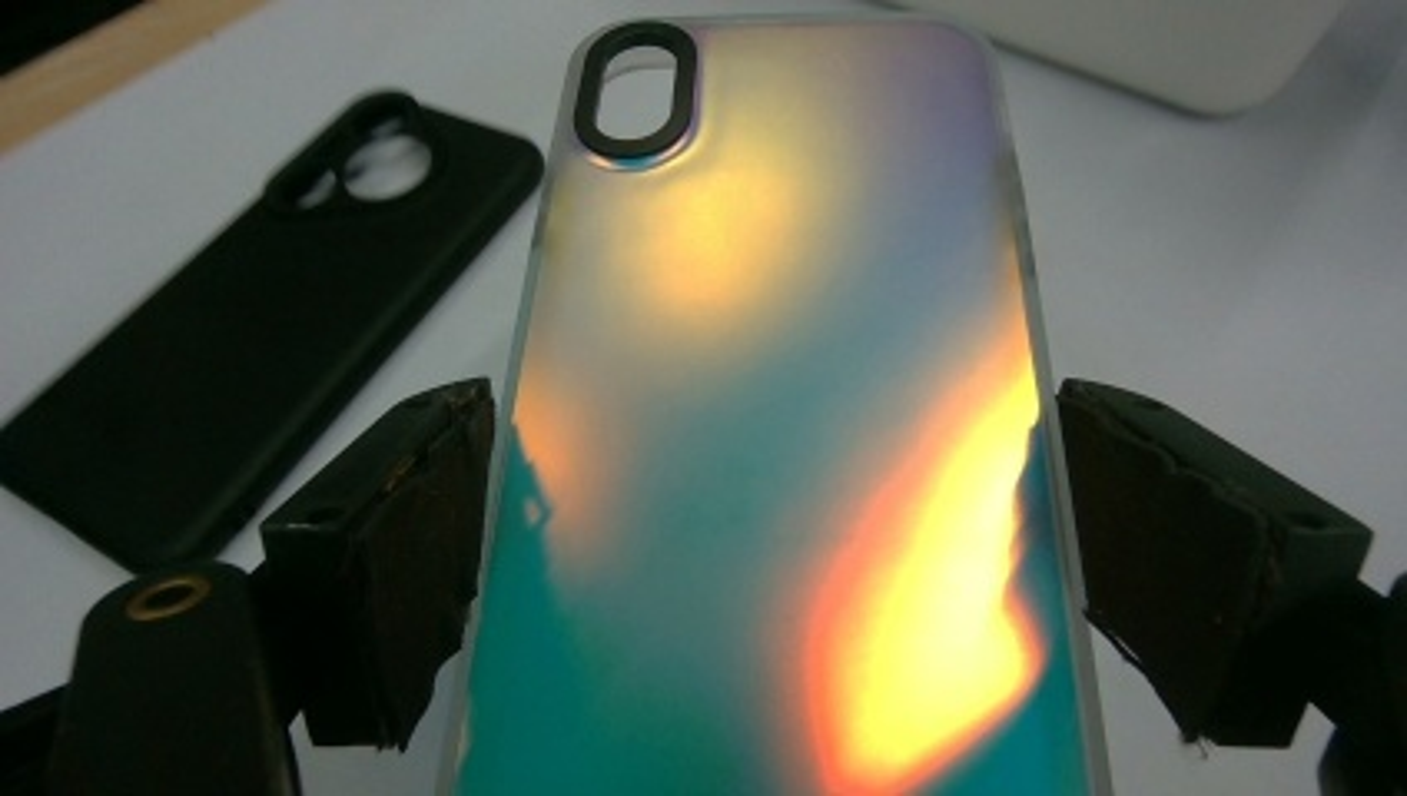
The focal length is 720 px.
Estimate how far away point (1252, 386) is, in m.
0.19
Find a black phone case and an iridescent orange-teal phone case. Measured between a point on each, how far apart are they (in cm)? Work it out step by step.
Black phone case: at (250, 363), depth ≈ 19.6 cm
Iridescent orange-teal phone case: at (764, 412), depth ≈ 8.4 cm
Difference across the image ≈ 13.2 cm
Depth difference = 19.6 − 8.4 = 11.2 cm
Total distance = √(difference across the image² + depth difference²) = √(13.2² + 11.2²) = 17.3 cm
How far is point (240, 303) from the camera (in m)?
0.21
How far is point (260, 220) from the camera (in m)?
0.22
